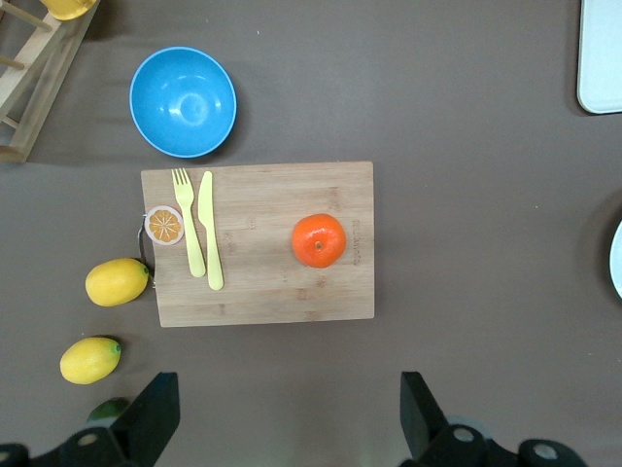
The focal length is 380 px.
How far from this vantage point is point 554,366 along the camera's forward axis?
2.027 feet

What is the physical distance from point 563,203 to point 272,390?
1.770 ft

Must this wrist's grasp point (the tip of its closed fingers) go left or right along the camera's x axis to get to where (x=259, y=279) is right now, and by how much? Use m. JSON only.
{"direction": "left", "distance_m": 0.072}

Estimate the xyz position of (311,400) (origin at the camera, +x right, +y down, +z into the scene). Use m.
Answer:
(-0.004, 0.266, 0.615)

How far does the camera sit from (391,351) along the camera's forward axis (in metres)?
0.605

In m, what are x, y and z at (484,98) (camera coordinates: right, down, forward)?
(0.245, -0.199, 0.537)

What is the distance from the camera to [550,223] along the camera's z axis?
0.574 m

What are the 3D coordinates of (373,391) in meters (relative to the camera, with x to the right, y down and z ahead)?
(0.098, 0.252, 0.616)

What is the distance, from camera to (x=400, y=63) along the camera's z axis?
525 mm

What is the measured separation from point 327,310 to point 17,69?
1.659ft

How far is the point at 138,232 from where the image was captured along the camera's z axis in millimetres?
555

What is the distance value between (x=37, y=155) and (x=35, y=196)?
2.32 inches

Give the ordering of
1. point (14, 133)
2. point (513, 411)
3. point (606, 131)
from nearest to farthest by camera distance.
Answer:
point (14, 133) < point (606, 131) < point (513, 411)

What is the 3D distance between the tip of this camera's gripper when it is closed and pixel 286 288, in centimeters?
40.4

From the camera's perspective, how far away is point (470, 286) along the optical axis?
0.589 m

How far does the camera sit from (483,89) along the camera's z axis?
534 mm

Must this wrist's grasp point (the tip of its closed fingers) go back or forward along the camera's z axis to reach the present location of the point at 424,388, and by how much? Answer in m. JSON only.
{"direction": "back", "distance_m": 0.033}

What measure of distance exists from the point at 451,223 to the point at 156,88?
1.498ft

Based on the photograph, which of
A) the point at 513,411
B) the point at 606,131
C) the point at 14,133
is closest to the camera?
the point at 14,133

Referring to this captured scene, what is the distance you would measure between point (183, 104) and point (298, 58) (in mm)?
171

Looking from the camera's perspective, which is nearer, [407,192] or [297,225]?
[297,225]

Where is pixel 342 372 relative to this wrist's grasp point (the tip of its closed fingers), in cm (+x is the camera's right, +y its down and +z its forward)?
(5.6, 15.5, 44.4)

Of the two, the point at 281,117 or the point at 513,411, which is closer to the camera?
the point at 281,117

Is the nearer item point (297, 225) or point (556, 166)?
point (297, 225)

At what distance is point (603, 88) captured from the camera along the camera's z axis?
0.537m

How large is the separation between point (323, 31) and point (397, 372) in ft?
1.723

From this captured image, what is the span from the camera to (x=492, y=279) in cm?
58.8
